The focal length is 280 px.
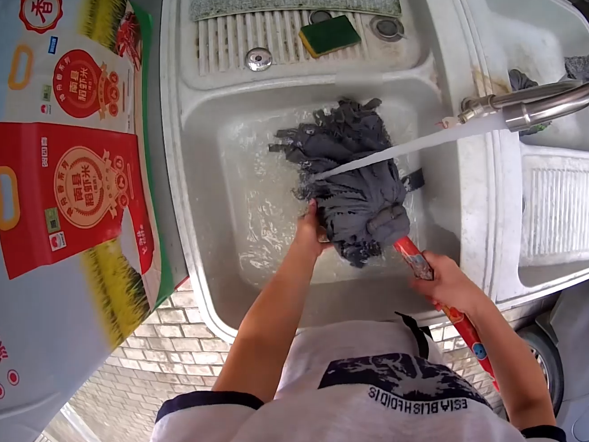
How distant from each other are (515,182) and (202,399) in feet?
1.92

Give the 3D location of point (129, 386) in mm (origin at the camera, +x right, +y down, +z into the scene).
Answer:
(-1203, 1131, 1447)

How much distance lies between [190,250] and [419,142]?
15.43 inches

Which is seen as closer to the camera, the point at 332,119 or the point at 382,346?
the point at 382,346

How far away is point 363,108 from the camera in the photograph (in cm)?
55.3

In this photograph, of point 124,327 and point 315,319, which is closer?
point 124,327

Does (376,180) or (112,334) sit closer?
(112,334)

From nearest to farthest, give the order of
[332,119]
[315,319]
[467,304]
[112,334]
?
[112,334]
[467,304]
[315,319]
[332,119]

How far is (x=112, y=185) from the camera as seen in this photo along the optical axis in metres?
0.29

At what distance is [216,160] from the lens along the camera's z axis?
55.4 cm

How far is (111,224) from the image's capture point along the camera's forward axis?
0.28 metres

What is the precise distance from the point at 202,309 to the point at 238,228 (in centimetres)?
21.2

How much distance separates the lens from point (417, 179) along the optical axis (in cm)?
56.8

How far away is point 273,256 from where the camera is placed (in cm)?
61.7

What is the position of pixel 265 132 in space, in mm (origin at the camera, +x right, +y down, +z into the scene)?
(-65, -196, 586)

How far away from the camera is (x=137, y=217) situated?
0.34 metres

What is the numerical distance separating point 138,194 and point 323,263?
437mm

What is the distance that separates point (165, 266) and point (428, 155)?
53.6cm

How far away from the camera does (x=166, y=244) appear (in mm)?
409

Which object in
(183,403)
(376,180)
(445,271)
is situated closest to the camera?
(183,403)

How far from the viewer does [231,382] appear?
0.844 feet

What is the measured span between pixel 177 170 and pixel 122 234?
16.8 cm

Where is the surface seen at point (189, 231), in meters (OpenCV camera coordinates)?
(-0.180, 0.016, 0.452)
